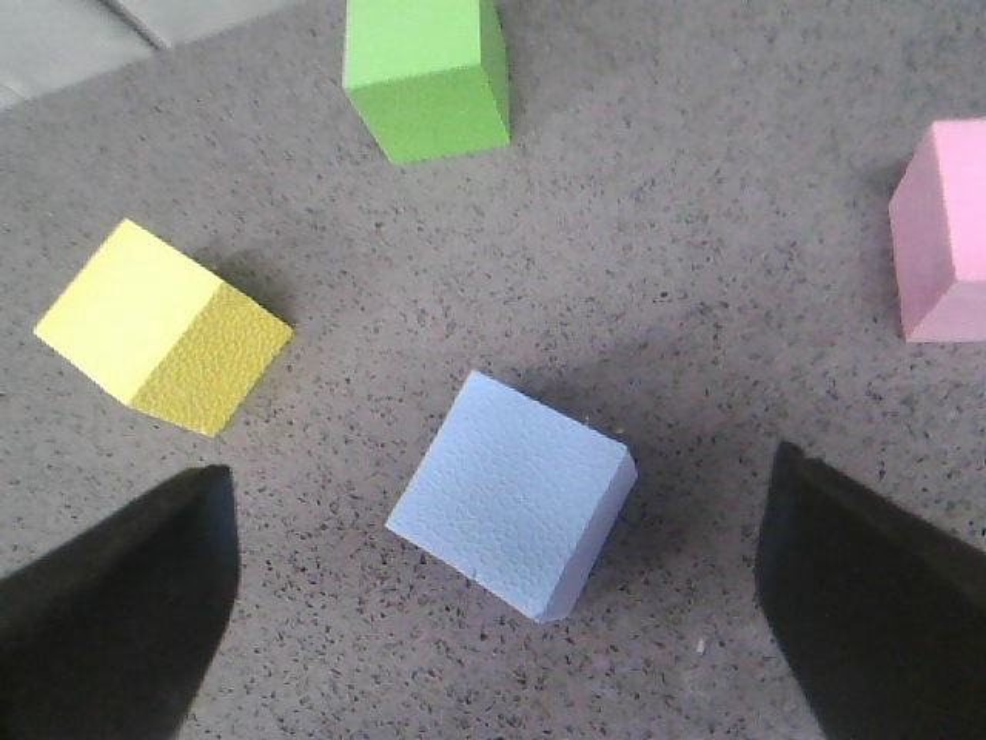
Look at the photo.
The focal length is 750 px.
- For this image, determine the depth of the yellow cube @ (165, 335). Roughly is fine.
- Roughly 12 in from the viewpoint.
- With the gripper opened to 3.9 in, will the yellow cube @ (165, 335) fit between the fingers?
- Yes
